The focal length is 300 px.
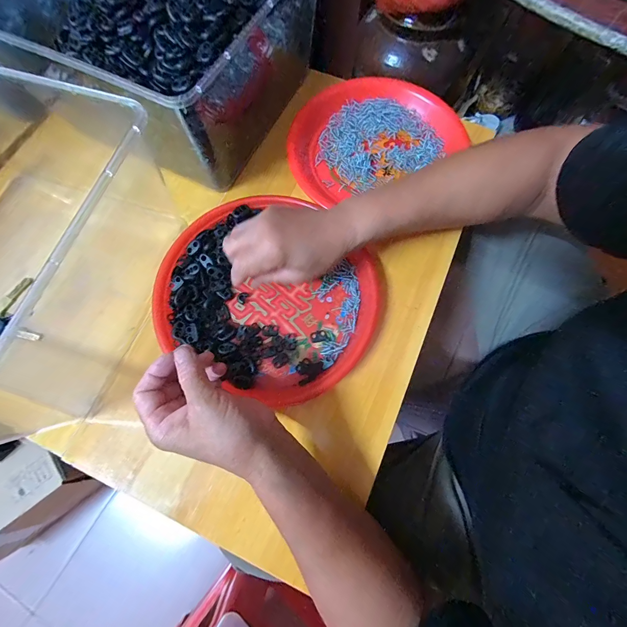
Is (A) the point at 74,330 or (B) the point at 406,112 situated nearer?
(A) the point at 74,330

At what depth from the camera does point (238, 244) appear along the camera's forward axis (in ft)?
0.897

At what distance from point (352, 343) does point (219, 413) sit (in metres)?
0.166

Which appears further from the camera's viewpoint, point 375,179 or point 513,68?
point 513,68

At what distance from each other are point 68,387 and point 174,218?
0.224 meters

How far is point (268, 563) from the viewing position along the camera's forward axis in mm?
279

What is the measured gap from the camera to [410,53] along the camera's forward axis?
0.735 meters

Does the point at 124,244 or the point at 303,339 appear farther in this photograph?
the point at 124,244

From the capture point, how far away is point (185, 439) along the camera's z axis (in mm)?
212

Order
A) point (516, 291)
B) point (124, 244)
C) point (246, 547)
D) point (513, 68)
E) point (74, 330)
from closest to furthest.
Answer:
point (246, 547) < point (74, 330) < point (124, 244) < point (516, 291) < point (513, 68)

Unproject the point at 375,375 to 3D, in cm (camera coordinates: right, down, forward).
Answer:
(6.8, 6.8, 33.3)

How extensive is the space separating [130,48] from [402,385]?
460 millimetres

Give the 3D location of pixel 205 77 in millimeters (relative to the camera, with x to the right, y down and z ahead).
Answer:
(-92, -201, 256)

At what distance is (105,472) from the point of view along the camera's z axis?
28.6 centimetres

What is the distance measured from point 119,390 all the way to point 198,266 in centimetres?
15.6

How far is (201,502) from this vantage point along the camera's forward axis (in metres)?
0.289

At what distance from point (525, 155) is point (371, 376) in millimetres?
253

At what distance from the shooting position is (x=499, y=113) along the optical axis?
91.6 cm

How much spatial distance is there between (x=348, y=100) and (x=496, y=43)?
648mm

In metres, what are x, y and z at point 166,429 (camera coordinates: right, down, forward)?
(-0.107, 0.084, 0.218)

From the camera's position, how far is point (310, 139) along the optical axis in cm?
40.4

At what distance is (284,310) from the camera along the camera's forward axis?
343 mm

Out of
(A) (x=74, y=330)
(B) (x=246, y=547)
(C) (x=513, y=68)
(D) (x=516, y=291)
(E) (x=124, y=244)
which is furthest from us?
(C) (x=513, y=68)
